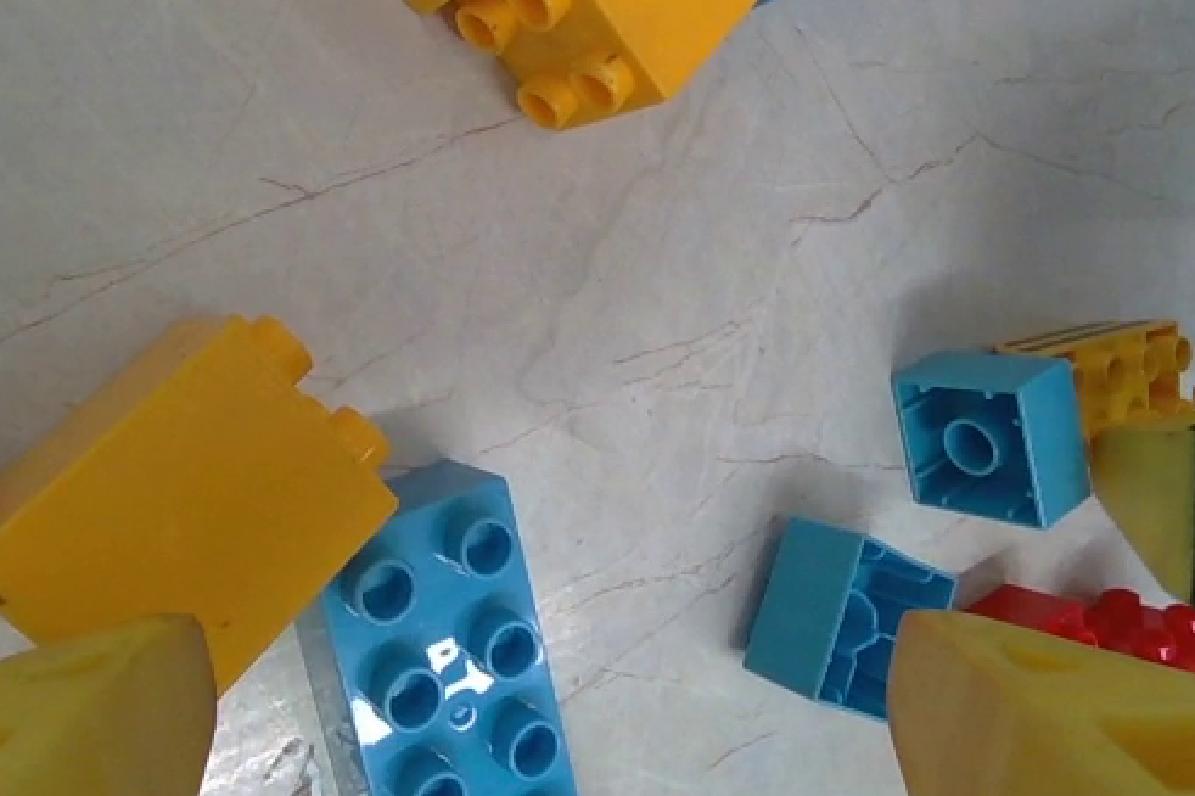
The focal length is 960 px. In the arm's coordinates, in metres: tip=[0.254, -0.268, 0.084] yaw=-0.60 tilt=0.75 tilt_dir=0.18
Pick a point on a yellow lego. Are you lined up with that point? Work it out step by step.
Yellow lego: pixel (178, 497)
Where the gripper would land if lowered vertically: (371, 579)
Error right in the picture ≈ -0.027 m
Error up in the picture ≈ 0.014 m
Picture right, in the arm's axes = (cos(yaw), sin(yaw)) = (cos(-0.60), sin(-0.60)) = (0.825, -0.565)
Picture up, in the arm's axes = (-sin(yaw), cos(yaw)) = (0.565, 0.825)
Move = error right × picture right + error up × picture up = -0.027 × (0.825, -0.565) + 0.014 × (0.565, 0.825) = (-0.014, 0.027) m
Goal = tip + move = (0.254, -0.268) + (-0.014, 0.027) = (0.240, -0.241) m
Length of the move = √((-0.014)² + 0.027²) = 0.030 m
Lined up (within 0.02 m)? 0.030 ≥ 0.02, so no
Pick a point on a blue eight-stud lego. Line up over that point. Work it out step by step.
Blue eight-stud lego: pixel (434, 656)
Where the gripper would land if lowered vertically: (371, 579)
Error right in the picture ≈ 0.011 m
Error up in the picture ≈ -0.013 m
Picture right, in the arm's axes = (cos(yaw), sin(yaw)) = (cos(-0.60), sin(-0.60)) = (0.825, -0.565)
Picture up, in the arm's axes = (-sin(yaw), cos(yaw)) = (0.565, 0.825)
Move = error right × picture right + error up × picture up = 0.011 × (0.825, -0.565) + (-0.013) × (0.565, 0.825) = (0.002, -0.017) m
Goal = tip + move = (0.254, -0.268) + (0.002, -0.017) = (0.256, -0.285) m
Length of the move = √(0.002² + (-0.017)²) = 0.017 m
Lined up already (within 0.02 m)? 0.017 < 0.02, so yes
